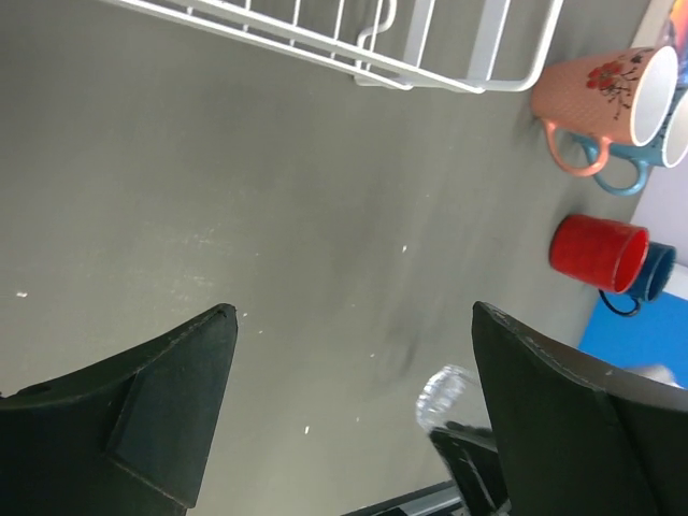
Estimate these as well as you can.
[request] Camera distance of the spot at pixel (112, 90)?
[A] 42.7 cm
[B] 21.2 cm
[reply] [B]
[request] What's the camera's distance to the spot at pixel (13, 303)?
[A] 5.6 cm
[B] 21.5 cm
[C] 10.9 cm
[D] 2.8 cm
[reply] [B]
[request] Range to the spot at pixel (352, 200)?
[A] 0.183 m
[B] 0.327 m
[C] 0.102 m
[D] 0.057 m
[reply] [B]
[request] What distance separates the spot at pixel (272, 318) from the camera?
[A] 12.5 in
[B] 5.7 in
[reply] [A]
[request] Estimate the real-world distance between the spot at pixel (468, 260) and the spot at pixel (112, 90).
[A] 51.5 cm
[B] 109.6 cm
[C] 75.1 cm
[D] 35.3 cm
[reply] [D]
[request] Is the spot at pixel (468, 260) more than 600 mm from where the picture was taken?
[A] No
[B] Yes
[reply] [A]
